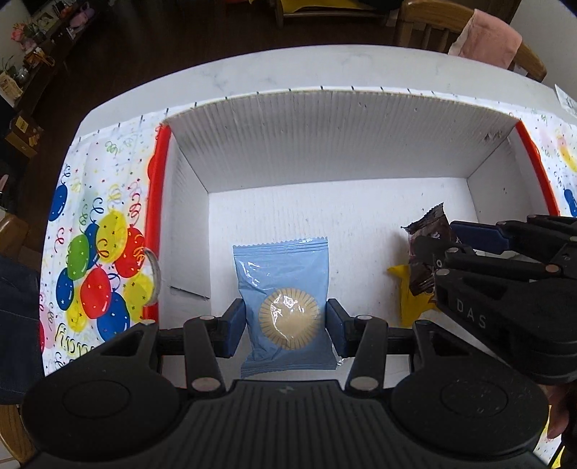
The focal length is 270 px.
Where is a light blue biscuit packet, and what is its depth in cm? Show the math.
Pixel: (283, 279)
Endpoints: (279, 242), (288, 369)
Apparent span = √((288 − 279)² + (369 − 242)²) = 127 px
Actual span ≈ 7.4 cm
Depth = focal length × actual span ÷ apparent span = 270 × 7.4 ÷ 127 = 15.7 cm
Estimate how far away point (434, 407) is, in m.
0.05
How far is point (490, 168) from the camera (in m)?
0.20
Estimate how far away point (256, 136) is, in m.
0.18
